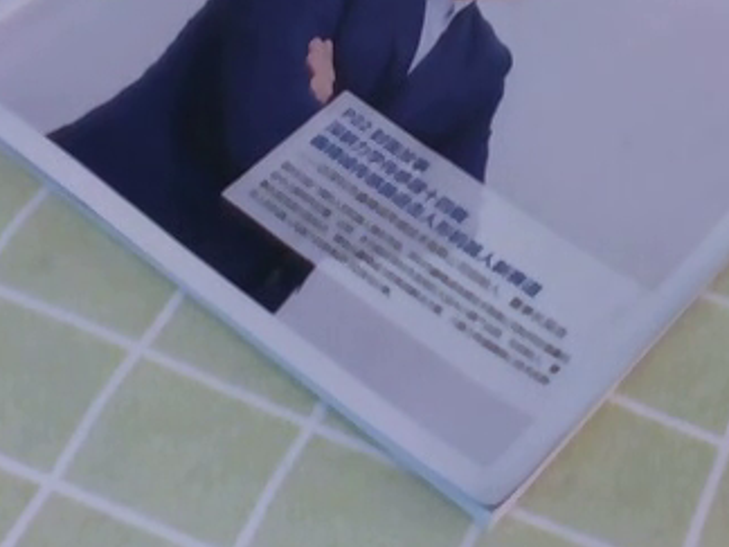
Between the book at (444, 115) and the surface at (246, 145), the distance is 5.7 cm.
The book at (444, 115) sits 39.4 cm from the camera.
The surface at (676, 323) lies at roughly 35.7 cm from the camera.
When the surface at (572, 75) and the surface at (568, 365) are compared by camera distance, the farther is the surface at (572, 75).
The estimated depth of the surface at (615, 201) from the camera is 37.7 cm.
